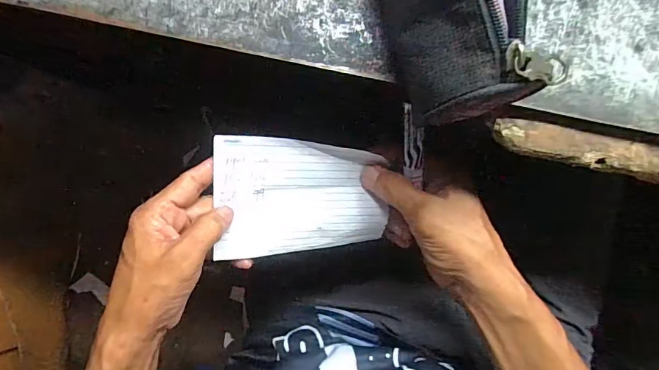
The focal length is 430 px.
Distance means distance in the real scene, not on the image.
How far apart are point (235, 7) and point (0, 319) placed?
1.019 meters

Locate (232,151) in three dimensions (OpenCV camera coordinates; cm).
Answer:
(-7.3, -2.5, 32.1)

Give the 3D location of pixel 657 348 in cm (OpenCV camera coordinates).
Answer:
(93.8, 47.5, 131.5)

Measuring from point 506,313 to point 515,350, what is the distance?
30 millimetres

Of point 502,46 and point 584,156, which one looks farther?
point 584,156

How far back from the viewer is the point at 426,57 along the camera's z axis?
219 mm

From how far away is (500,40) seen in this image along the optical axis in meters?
0.200

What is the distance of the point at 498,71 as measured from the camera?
0.665 feet

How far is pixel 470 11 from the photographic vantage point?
0.663ft

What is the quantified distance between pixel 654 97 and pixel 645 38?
0.115 ft

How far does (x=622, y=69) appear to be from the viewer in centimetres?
26.7

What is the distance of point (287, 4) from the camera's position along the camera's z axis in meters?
0.275

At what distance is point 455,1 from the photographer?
205 mm

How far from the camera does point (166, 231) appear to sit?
294mm

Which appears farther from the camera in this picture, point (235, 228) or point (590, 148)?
point (235, 228)

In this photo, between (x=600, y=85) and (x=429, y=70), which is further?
(x=600, y=85)

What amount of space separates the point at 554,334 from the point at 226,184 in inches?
10.03

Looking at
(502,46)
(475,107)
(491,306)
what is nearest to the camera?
(502,46)

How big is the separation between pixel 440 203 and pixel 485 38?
13.7 cm

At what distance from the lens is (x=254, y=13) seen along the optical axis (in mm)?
276

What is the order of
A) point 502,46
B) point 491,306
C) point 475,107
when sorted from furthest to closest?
point 491,306 > point 475,107 > point 502,46

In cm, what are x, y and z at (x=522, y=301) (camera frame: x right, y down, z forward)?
(13.1, 8.1, 30.7)

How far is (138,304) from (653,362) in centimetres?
157.5
